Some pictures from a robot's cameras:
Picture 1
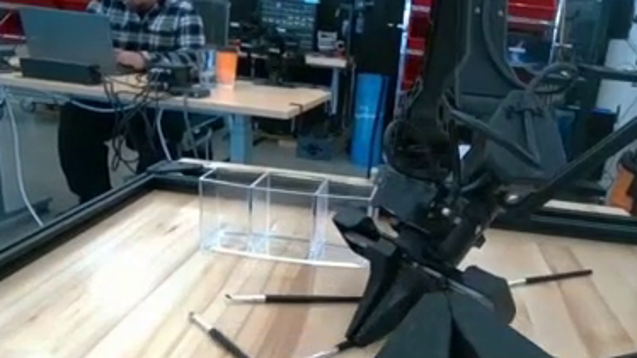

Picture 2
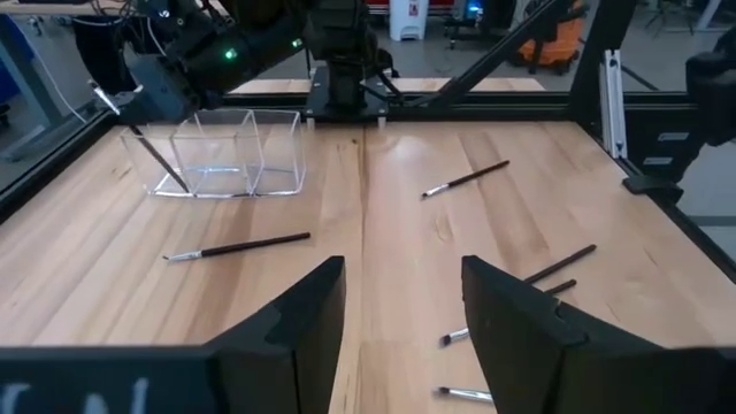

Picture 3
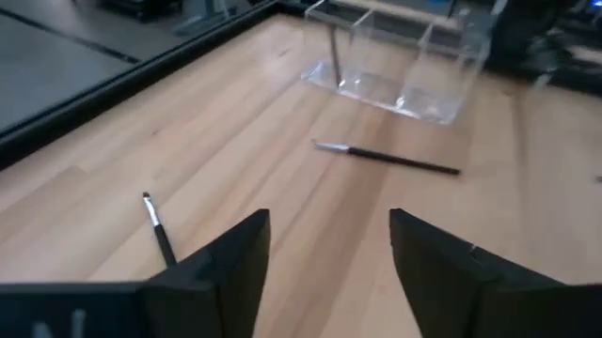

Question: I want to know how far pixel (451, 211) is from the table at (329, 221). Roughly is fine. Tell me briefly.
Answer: Roughly 4in.

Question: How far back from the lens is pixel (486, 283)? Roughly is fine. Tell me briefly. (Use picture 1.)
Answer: I'd say 18in.

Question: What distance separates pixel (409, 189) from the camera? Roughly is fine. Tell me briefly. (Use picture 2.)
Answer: The camera is 18in from pixel (409, 189).

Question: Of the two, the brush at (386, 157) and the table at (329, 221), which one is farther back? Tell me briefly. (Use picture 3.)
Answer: I'd go with the brush.

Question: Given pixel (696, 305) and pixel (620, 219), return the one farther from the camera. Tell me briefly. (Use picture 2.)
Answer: I'd go with pixel (620, 219).

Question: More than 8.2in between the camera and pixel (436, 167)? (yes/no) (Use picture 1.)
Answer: Yes

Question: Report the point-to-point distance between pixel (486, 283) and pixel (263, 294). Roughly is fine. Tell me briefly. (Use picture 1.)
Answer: My estimate is 8in.

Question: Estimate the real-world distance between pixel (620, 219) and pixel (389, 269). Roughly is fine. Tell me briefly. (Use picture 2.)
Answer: 10in or so.

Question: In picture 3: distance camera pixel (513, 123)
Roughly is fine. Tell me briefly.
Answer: Close to 14in.

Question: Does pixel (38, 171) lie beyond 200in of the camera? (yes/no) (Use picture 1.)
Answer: No

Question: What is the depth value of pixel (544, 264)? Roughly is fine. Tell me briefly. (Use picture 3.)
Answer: 9in or so.

